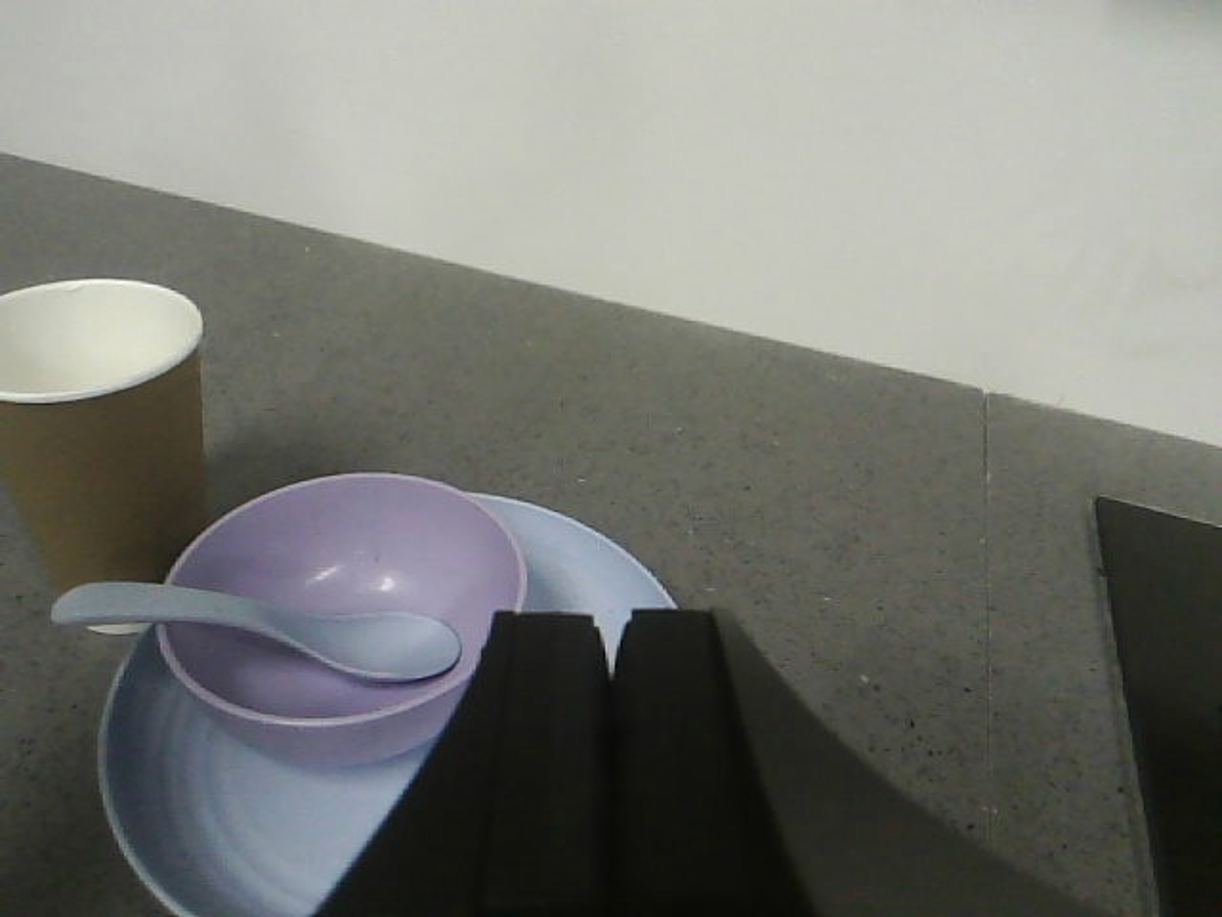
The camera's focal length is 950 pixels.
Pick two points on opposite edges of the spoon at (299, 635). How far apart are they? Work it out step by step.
Actual span ~ 14.6 cm
Edge pixels: (52, 608), (458, 653)
Apparent span = sqrt((458 - 52)**2 + (653 - 608)**2) = 408 px
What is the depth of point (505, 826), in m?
0.077
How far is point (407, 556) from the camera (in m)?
0.412
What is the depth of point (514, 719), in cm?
9.1
